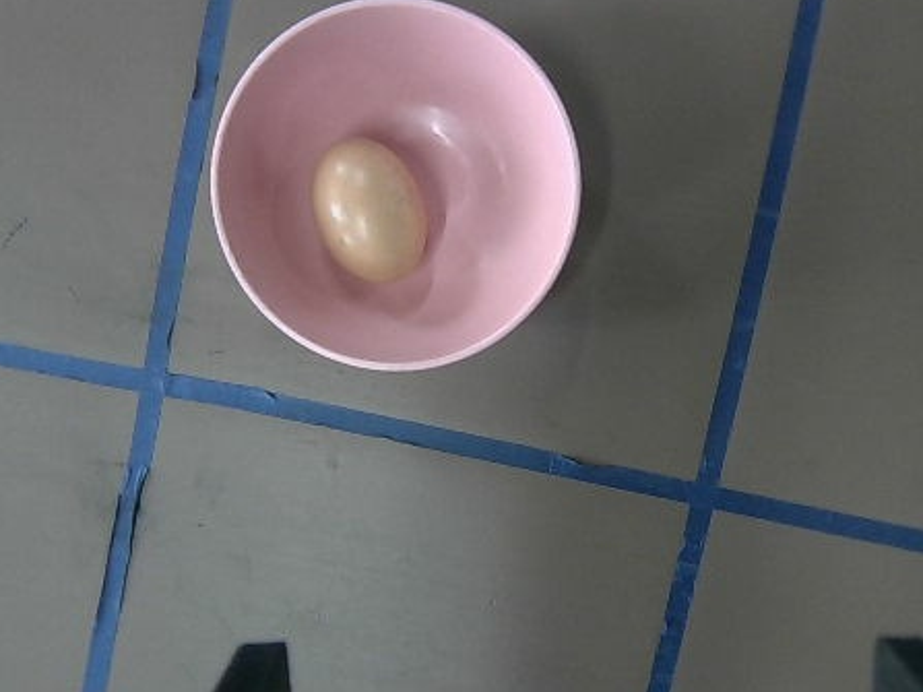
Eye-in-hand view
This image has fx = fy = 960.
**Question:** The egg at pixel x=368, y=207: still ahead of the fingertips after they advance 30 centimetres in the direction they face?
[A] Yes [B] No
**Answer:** B

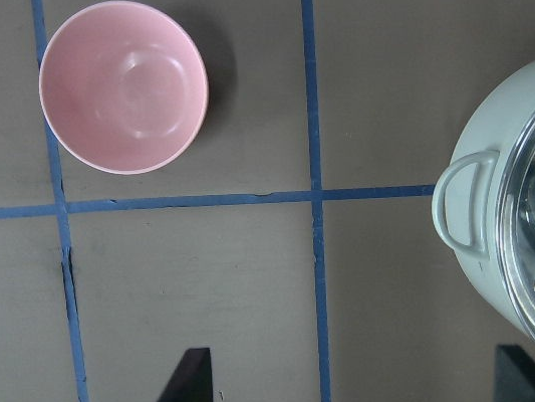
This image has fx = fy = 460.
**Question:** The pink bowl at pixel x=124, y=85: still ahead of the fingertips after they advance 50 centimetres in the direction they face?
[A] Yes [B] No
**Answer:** B

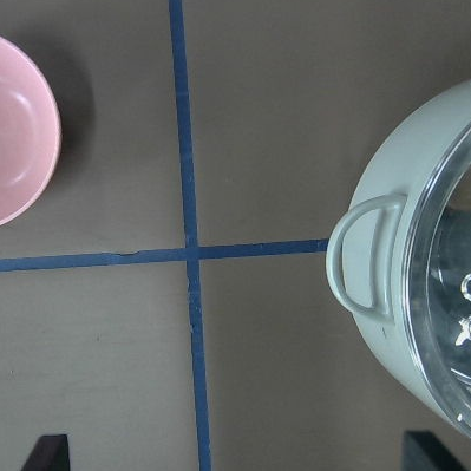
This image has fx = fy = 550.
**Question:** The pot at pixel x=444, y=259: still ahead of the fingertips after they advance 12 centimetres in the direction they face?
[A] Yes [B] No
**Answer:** A

